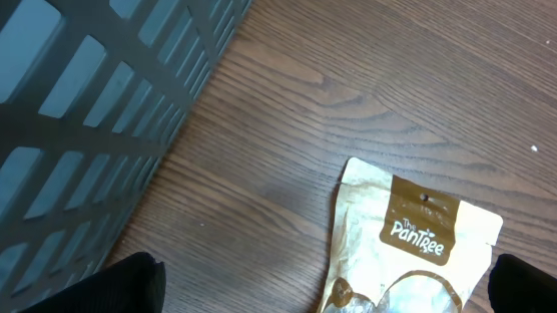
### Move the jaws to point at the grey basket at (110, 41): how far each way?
Left: 7.1 cm; up: 5.9 cm.

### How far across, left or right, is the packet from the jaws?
Right: 8.6 cm.

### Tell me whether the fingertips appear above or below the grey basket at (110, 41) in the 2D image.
Below.

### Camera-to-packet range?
27.7 cm.

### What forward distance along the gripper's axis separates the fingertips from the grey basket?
4.7 cm.

